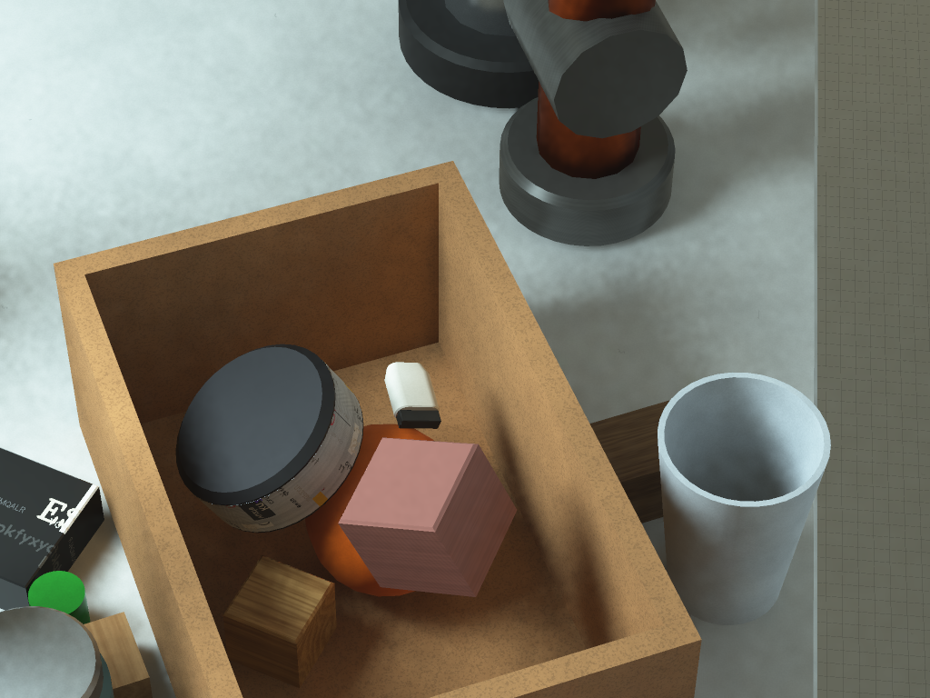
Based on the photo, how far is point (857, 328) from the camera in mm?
2207

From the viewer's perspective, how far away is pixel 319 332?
1.316m

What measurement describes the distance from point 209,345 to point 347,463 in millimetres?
136

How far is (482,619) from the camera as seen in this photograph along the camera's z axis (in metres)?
1.242

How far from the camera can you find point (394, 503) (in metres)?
1.135

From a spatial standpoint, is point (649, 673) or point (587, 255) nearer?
point (649, 673)

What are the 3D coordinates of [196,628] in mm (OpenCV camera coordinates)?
(-112, 117, 1096)

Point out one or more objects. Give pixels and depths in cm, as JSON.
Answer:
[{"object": "plug", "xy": [412, 396], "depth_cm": 122.7}, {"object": "cup", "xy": [742, 462], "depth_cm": 124.1}]

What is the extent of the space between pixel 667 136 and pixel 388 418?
228mm

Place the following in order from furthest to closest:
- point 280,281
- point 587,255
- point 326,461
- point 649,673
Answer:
point 587,255 > point 280,281 > point 326,461 > point 649,673

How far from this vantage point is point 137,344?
1274 mm

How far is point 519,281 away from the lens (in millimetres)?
1388

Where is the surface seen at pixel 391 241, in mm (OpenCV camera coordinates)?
(-36, -53, 1286)

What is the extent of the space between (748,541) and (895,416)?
0.991 metres

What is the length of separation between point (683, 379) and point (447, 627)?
0.198 metres

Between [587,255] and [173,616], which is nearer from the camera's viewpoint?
[173,616]

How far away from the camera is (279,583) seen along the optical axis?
1.208m

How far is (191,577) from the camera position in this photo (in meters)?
1.113
